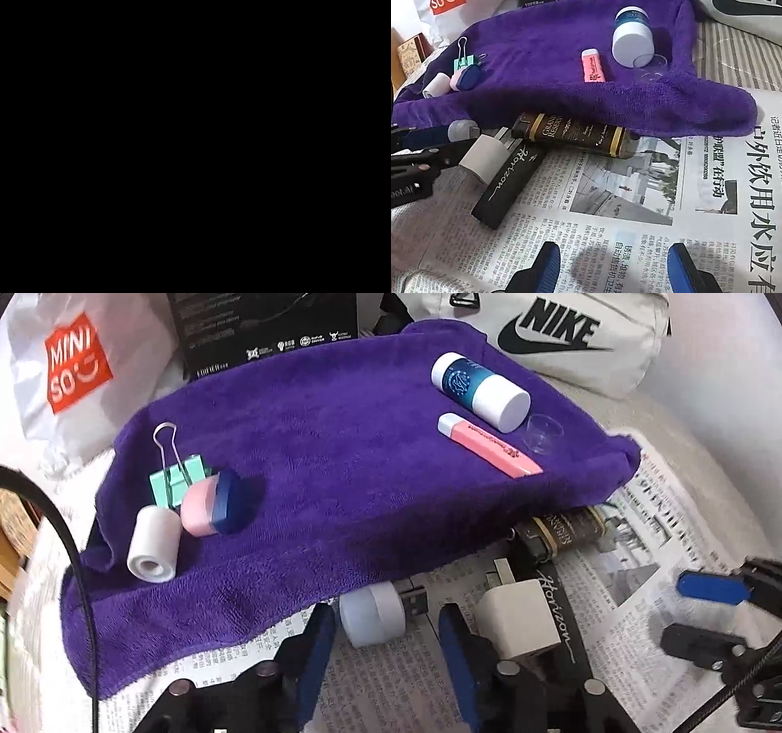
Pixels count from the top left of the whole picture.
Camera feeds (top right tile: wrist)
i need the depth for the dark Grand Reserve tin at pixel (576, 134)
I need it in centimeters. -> 16 cm.
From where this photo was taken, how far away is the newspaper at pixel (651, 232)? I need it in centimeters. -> 13 cm.
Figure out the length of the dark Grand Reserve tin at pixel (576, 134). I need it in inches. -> 3 in.
